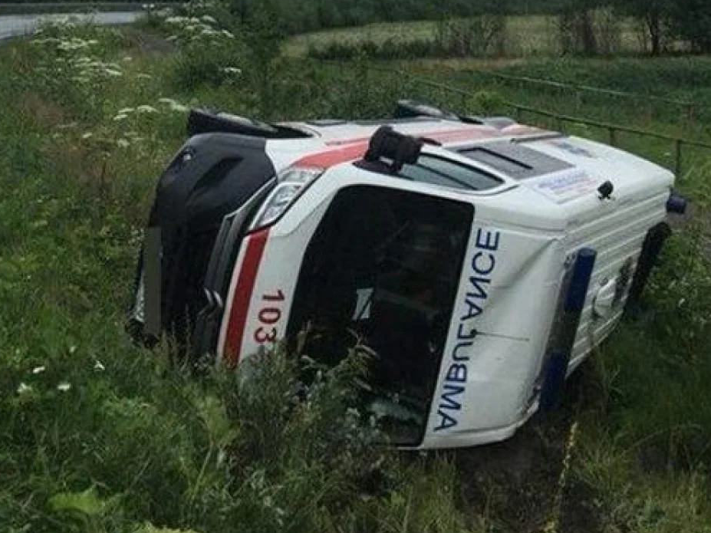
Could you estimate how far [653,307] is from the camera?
24.5ft

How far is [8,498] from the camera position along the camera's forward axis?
3125 millimetres

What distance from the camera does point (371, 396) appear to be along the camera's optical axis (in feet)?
17.3

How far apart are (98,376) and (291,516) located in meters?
1.19

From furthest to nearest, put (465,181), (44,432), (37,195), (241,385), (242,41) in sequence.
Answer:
(242,41) → (37,195) → (465,181) → (241,385) → (44,432)

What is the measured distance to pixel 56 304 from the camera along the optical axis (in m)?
5.62

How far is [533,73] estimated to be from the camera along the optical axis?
131ft

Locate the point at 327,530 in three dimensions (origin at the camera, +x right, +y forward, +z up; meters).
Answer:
(-0.11, 3.88, -1.00)

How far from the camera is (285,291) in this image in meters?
4.89

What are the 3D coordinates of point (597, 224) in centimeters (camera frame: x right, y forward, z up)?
(129, 548, 22)

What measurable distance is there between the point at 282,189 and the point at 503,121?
10.4 ft

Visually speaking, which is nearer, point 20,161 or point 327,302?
point 327,302

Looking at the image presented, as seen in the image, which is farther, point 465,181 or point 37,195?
point 37,195

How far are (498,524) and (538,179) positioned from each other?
1.78 m

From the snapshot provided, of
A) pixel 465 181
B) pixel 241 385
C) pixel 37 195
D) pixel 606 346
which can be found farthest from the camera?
pixel 37 195

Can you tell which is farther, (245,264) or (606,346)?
(606,346)

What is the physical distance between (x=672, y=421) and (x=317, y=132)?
2676 mm

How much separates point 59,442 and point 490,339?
2194 mm

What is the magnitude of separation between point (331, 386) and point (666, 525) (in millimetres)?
1907

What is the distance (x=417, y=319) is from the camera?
513cm

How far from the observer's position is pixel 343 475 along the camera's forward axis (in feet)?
13.6

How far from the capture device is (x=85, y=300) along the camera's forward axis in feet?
20.7

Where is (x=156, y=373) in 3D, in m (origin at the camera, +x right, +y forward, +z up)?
(-0.88, 4.53, -0.47)
